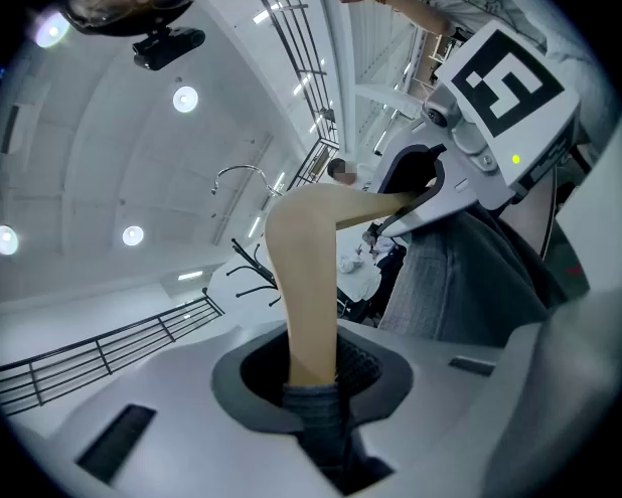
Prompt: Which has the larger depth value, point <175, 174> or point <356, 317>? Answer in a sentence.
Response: It would be point <175, 174>.

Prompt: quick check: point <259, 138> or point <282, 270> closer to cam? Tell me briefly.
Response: Point <282, 270>, by the look of it.

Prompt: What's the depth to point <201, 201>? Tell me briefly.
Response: Somewhere near 4.37 metres.

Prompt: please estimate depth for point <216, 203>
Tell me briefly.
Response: 5.00 metres.

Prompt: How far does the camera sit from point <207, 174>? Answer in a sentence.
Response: I'd estimate 4.01 metres.

